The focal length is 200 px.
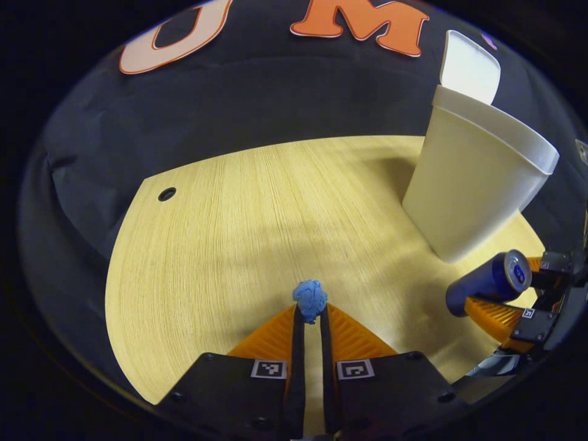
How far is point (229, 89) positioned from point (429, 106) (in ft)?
1.497

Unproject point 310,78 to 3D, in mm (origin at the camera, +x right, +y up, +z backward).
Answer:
(24, 333, -300)

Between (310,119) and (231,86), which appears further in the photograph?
(310,119)

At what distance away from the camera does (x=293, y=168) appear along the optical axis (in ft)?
1.214

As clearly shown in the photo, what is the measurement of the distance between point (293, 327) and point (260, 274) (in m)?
0.149

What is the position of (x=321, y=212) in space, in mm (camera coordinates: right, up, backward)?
(41, 14, -295)

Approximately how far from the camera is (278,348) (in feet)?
0.241

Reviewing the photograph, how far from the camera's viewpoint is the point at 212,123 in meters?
0.343

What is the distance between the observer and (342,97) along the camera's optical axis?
352 mm

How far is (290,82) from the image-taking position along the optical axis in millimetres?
305

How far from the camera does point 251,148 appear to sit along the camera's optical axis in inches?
17.08

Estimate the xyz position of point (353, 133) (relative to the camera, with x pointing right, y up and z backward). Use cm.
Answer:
(14.9, 25.6, -44.4)

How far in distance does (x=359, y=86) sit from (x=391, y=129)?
16.7 cm

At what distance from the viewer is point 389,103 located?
1.114 ft

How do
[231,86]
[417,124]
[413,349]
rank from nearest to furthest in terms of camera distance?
[413,349], [231,86], [417,124]

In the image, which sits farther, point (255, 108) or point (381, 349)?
point (255, 108)

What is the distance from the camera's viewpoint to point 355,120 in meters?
0.406

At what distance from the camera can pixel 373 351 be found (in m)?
0.066

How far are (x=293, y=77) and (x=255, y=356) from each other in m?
0.458

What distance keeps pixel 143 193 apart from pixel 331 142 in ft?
1.567

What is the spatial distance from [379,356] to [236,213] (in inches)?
11.34

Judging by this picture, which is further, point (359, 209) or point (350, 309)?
point (359, 209)

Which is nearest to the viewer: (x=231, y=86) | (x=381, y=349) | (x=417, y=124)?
(x=381, y=349)
